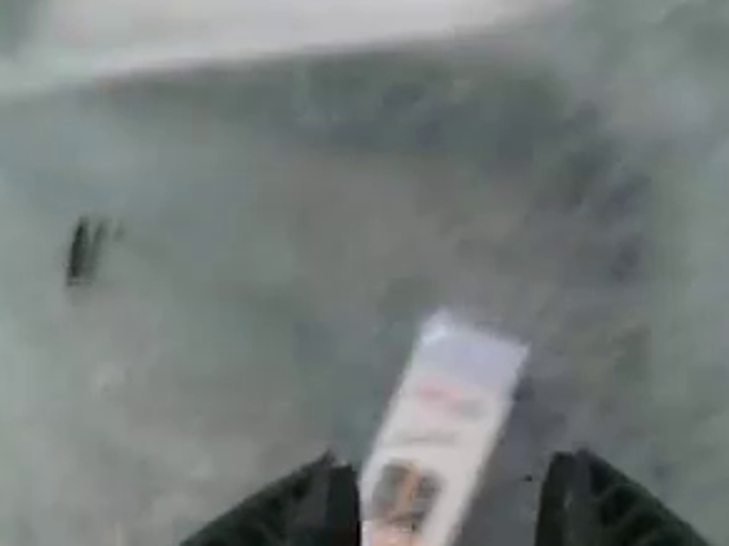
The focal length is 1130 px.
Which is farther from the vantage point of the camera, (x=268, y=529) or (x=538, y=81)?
(x=538, y=81)

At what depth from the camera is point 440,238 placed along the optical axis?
0.596ft

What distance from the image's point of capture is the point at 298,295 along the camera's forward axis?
18.1 centimetres

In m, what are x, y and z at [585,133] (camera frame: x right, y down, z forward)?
(0.035, -0.022, 0.180)

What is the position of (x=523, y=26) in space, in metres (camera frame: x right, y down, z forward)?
(0.025, -0.040, 0.183)

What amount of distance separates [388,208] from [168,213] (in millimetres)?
35

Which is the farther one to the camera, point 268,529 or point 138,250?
point 138,250

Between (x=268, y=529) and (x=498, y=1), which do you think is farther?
(x=498, y=1)

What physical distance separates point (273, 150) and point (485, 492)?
64 mm

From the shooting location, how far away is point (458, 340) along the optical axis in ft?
0.575

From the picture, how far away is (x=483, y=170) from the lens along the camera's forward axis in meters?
0.182

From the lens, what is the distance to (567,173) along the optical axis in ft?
0.590

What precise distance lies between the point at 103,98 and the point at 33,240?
0.026 meters

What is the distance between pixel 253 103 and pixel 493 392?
0.199 ft

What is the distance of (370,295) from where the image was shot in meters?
0.181

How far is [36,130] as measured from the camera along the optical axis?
192 millimetres

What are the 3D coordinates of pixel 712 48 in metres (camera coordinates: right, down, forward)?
(0.055, -0.035, 0.178)

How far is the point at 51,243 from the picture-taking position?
7.45 inches

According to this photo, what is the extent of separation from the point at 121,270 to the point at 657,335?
8.6 cm

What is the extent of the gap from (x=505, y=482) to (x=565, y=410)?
0.015 metres

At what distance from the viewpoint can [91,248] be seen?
18.8 centimetres
